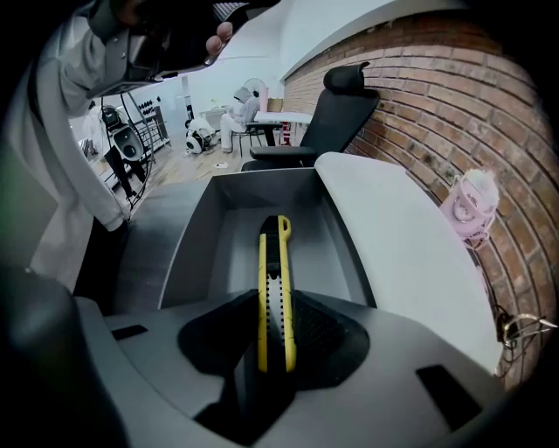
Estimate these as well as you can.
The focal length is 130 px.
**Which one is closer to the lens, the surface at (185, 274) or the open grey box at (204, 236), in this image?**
the surface at (185, 274)

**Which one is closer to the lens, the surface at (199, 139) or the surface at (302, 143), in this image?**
the surface at (302, 143)

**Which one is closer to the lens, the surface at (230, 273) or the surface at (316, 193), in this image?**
the surface at (230, 273)

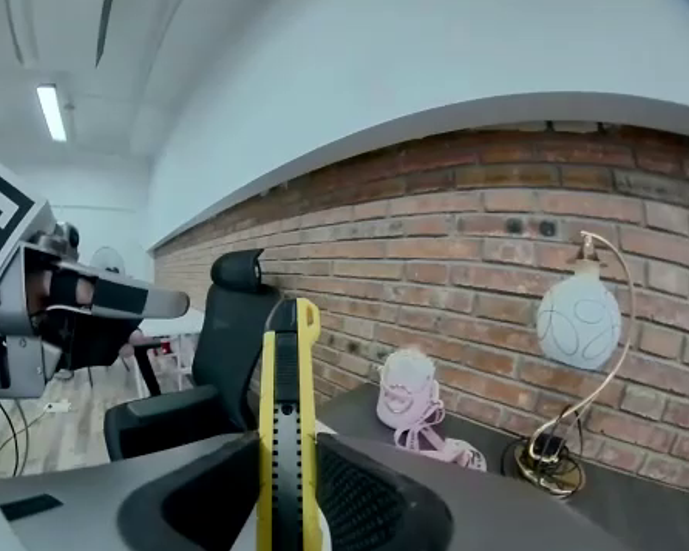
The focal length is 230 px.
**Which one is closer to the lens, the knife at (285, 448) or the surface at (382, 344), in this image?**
the knife at (285, 448)

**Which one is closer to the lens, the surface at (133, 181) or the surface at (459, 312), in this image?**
the surface at (459, 312)

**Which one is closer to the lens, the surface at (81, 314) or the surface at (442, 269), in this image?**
the surface at (81, 314)

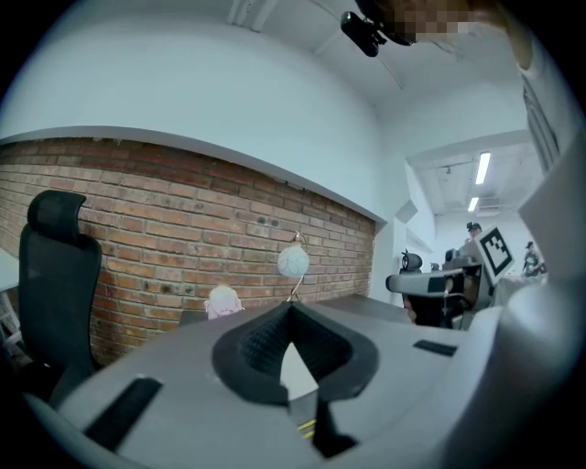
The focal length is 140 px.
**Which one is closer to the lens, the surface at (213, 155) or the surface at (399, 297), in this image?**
the surface at (213, 155)

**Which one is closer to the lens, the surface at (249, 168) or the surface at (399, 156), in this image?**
the surface at (249, 168)

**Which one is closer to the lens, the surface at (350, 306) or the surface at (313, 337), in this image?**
the surface at (313, 337)

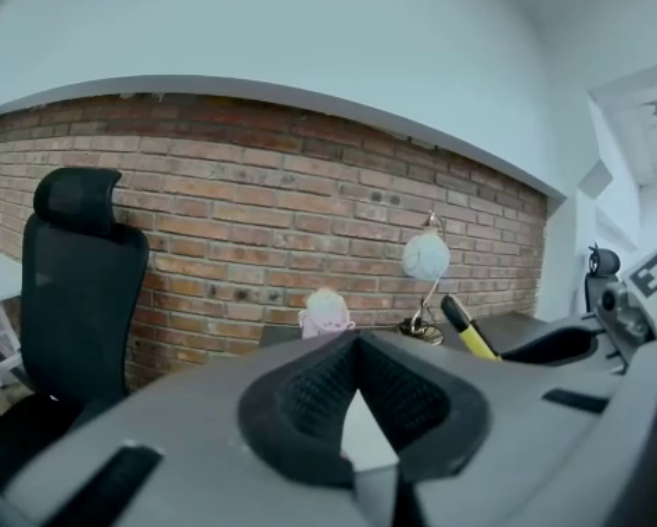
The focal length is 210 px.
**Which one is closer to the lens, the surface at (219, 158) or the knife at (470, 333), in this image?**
the knife at (470, 333)

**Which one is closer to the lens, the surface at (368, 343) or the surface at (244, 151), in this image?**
the surface at (368, 343)

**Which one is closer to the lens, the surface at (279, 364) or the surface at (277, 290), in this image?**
the surface at (279, 364)

